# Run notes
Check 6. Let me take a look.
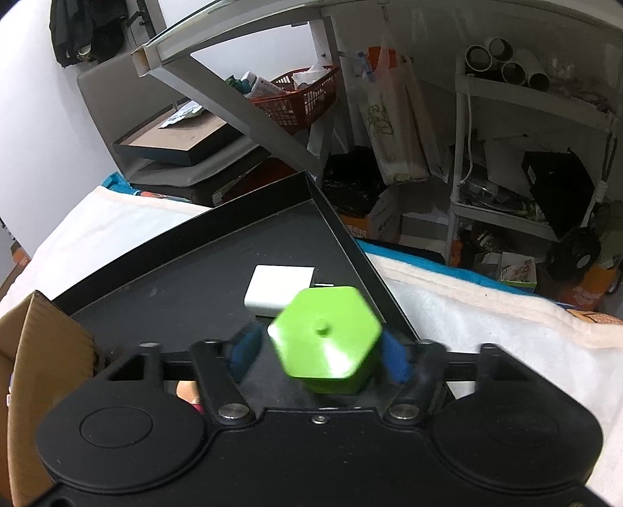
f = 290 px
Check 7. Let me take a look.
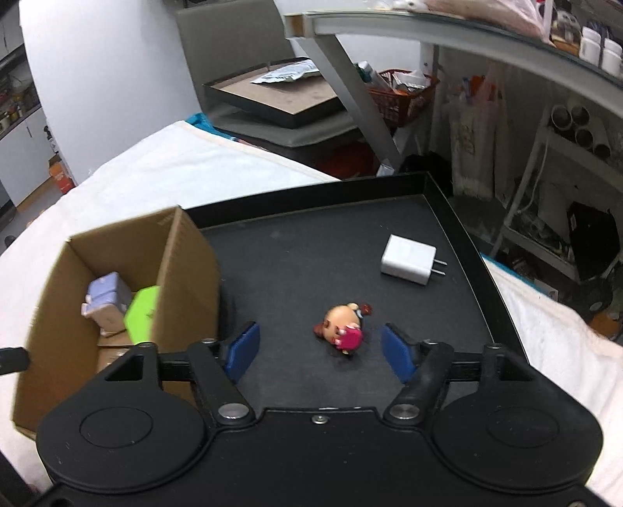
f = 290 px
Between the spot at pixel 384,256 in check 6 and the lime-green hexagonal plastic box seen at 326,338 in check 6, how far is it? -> About 10.7 centimeters.
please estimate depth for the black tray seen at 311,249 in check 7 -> Roughly 29.8 centimeters.
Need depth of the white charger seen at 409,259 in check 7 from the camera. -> Depth: 25.4 centimeters.
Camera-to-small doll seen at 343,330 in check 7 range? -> I'd estimate 20.1 centimeters.
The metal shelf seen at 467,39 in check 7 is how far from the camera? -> Its depth is about 18.7 centimeters.
